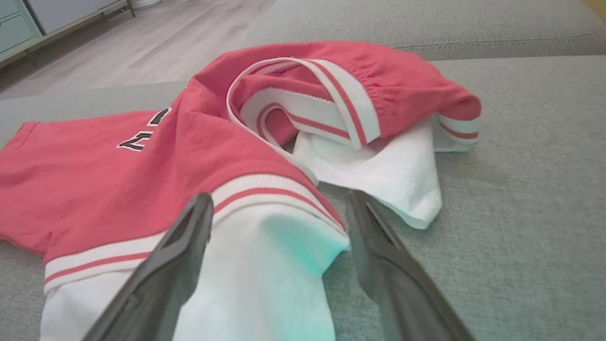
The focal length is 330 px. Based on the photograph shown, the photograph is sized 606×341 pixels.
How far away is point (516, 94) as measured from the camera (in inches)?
9.68

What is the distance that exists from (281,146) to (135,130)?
125 millimetres

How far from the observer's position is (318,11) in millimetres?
573

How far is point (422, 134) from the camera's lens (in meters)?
0.186

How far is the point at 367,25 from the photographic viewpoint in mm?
506

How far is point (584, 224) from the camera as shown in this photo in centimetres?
15.2

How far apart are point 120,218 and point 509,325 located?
181 millimetres

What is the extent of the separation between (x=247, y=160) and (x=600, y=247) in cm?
15.4

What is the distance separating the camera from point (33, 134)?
0.925 ft

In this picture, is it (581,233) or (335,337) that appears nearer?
(335,337)

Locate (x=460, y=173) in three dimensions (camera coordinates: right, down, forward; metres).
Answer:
(0.084, 0.002, 0.184)

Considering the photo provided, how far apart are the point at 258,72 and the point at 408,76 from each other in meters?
0.090

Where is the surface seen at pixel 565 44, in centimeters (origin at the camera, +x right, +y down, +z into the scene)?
(33.4, -16.0, 44.1)

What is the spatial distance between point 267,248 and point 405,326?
66mm

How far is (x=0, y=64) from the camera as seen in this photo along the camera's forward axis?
65.48 inches

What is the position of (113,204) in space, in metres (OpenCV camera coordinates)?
(-0.105, 0.019, 0.176)

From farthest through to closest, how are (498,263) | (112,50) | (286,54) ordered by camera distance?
(112,50) > (286,54) > (498,263)

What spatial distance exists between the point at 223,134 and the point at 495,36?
0.433 m

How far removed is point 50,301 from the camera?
0.137m

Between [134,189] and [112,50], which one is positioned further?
[112,50]

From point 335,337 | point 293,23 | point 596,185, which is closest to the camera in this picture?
point 335,337

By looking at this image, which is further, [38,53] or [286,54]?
[38,53]

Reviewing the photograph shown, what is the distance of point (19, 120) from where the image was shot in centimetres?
35.0
